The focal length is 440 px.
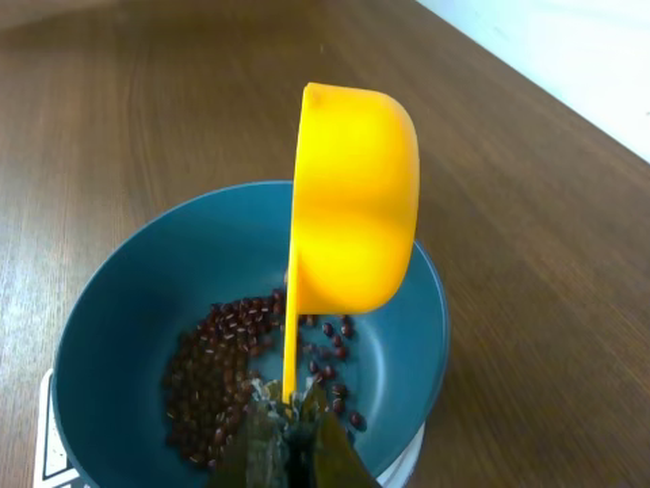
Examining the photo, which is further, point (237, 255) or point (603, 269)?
point (603, 269)

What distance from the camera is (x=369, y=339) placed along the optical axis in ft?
0.798

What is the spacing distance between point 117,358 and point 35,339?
0.146 meters

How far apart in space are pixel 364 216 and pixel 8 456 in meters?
0.289

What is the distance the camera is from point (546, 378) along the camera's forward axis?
0.265 metres

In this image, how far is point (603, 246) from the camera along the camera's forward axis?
324mm

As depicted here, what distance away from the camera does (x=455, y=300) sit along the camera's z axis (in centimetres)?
30.4

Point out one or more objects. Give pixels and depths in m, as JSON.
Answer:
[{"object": "yellow scoop", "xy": [358, 204], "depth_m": 0.103}]

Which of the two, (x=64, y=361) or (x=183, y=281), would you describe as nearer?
(x=64, y=361)

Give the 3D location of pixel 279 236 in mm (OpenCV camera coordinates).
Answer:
(-27, -4, 259)

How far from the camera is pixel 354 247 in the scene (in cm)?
10.3

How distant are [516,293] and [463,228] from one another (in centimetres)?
6.5

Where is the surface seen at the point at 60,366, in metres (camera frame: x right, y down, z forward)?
(-0.113, 0.052, 0.180)

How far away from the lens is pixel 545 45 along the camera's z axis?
0.436m

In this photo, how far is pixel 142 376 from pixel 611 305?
289mm

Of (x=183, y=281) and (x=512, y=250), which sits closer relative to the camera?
(x=183, y=281)

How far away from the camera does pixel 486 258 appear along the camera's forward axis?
0.325 meters

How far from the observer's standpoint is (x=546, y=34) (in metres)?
0.430
